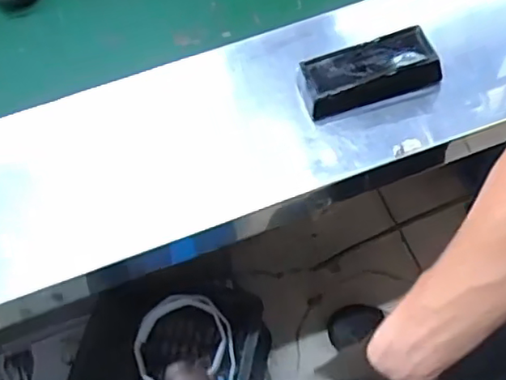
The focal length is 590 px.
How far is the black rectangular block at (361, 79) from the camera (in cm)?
68.8
